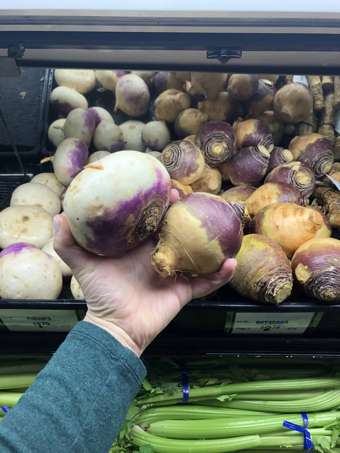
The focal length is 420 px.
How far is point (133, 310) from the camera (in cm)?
45.8
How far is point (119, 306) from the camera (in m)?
0.451
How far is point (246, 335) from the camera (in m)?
0.603
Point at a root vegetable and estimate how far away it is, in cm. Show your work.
Pixel: (118, 205)
Edges: (75, 238), (162, 165)
Apparent size = √((162 − 75)² + (238 − 165)²) = 114 px
Real size ≈ 11.5 cm
Depth = focal length × real size ÷ apparent size = 420 × 11.5 ÷ 114 = 42.4 cm
